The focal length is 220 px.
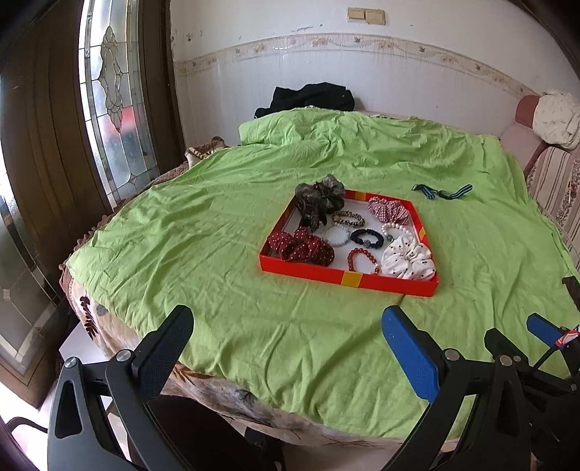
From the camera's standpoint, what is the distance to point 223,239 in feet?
1.285

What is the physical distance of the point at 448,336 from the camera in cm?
21.8

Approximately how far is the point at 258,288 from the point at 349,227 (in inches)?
8.29

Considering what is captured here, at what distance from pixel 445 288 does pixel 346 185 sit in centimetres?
37.8

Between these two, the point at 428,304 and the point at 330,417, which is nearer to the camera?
the point at 330,417

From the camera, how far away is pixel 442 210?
1.545 feet

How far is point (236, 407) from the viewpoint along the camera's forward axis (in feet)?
0.928

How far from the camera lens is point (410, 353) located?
75mm

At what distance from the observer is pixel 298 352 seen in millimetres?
221

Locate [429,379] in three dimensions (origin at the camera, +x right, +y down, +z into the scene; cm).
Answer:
(5.0, 4.9, 5.7)

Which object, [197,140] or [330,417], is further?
[197,140]

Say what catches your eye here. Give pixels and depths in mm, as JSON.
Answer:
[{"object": "red tray", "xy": [347, 279], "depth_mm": 295}]

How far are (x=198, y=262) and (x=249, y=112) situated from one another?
0.985 m

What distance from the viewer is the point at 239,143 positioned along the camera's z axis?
115.0 cm

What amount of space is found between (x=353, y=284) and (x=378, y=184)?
394 millimetres

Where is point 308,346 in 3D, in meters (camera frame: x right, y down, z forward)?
(0.022, 0.113, 0.226)

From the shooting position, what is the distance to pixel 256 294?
0.292 metres

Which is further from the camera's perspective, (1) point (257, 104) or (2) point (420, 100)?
(1) point (257, 104)
